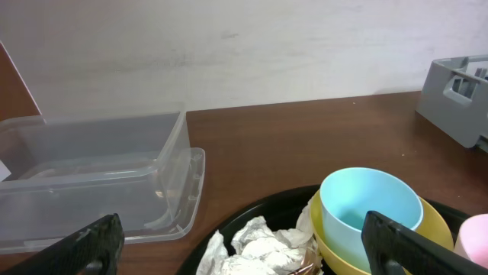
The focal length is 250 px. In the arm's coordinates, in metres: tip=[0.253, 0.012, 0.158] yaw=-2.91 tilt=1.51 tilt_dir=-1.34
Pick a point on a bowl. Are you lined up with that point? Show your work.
Bowl: at (360, 189)
Spot straight below the gripper: below the image
Gap right in the image ~ 0.117 m
Gap up in the image ~ 0.141 m
Image right, in the arm's axes = (cos(yaw), sin(yaw)) = (cos(-2.91), sin(-2.91)) = (-0.973, -0.230)
Image up, in the arm's axes = (-sin(yaw), cos(yaw)) = (0.230, -0.973)
Move = gap right * image right + gap up * image up = 0.117 * (-0.973, -0.230) + 0.141 * (0.230, -0.973) = (-0.081, -0.164) m
New position = tip + move = (0.253, 0.012) + (-0.081, -0.164) = (0.172, -0.152) m
Distance to move = sqrt((-0.081)**2 + (-0.164)**2) = 0.183 m
Lined up (within 0.02 m)? 0.183 >= 0.02, so no
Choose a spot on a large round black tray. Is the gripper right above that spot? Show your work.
Large round black tray: at (280, 206)
Spot straight below the gripper: below the image
Gap right in the image ~ 0.031 m
Gap up in the image ~ 0.165 m
Image right, in the arm's axes = (cos(yaw), sin(yaw)) = (cos(-2.91), sin(-2.91)) = (-0.973, -0.230)
Image up, in the arm's axes = (-sin(yaw), cos(yaw)) = (0.230, -0.973)
Move = gap right * image right + gap up * image up = 0.031 * (-0.973, -0.230) + 0.165 * (0.230, -0.973) = (0.008, -0.168) m
New position = tip + move = (0.253, 0.012) + (0.008, -0.168) = (0.261, -0.156) m
Distance to move = sqrt(0.008**2 + (-0.168)**2) = 0.168 m
Lined up (within 0.02 m)? 0.168 >= 0.02, so no
